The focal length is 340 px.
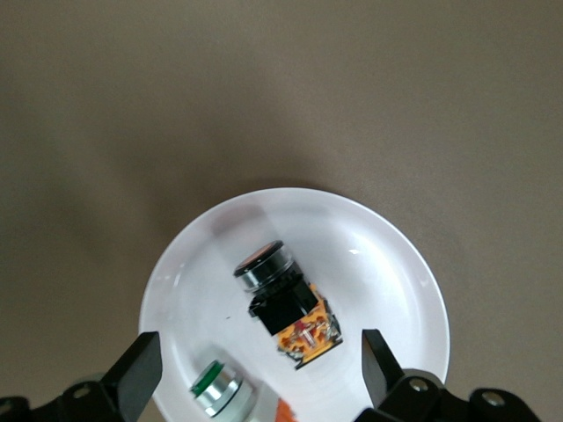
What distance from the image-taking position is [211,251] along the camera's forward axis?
0.215 meters

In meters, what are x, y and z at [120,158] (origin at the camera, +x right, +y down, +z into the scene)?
(-0.106, -0.035, 0.222)

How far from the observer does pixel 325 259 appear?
0.212 m

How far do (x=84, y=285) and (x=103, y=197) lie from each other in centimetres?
6.2

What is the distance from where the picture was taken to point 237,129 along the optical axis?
8.43 inches

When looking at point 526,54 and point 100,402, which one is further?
point 526,54

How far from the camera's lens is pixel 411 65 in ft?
0.665

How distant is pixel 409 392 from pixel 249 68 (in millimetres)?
190

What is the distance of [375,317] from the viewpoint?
0.210 m

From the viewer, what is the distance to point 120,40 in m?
0.217

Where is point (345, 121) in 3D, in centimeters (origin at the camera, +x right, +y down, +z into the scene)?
(3.8, -5.6, 20.8)

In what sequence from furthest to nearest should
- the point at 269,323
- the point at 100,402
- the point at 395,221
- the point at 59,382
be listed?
the point at 59,382 > the point at 395,221 > the point at 269,323 > the point at 100,402

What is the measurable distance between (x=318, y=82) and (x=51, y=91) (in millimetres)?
176

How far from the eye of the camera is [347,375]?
0.703 feet

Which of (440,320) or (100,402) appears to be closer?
(100,402)

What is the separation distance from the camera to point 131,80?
0.715 feet

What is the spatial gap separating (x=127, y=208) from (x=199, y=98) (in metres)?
0.086

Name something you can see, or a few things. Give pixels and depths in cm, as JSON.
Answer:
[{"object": "switch", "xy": [286, 308], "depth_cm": 18.8}]
